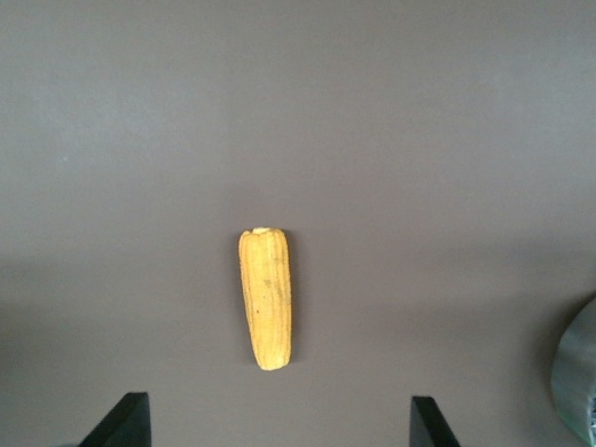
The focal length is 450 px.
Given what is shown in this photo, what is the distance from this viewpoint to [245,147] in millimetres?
481

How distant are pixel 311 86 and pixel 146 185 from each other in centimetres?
20.7

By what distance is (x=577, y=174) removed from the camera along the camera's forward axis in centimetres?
46.5

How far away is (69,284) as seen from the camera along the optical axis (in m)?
0.51

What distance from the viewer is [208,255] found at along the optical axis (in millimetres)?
499

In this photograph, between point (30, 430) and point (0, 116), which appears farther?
point (30, 430)

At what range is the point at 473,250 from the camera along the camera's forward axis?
482 millimetres

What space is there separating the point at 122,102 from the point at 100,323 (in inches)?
9.89

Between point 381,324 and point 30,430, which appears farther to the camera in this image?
point 30,430

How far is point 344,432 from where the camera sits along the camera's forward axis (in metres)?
0.52

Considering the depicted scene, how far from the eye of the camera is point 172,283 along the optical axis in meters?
0.51

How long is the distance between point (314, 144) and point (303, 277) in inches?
5.76

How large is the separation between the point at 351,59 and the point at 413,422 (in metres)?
0.40

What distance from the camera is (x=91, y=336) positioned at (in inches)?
20.46

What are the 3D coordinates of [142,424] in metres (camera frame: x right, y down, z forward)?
(-0.051, 0.066, 0.144)

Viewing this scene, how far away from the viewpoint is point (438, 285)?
1.606 feet

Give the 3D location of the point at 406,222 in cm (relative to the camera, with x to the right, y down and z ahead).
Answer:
(11.9, 0.0, 48.2)

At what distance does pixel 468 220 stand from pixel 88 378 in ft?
1.57

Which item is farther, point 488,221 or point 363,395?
point 363,395

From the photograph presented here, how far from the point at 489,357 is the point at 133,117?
47.9 cm

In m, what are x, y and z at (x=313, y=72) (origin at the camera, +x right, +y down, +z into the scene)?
(0.016, -0.156, 0.466)
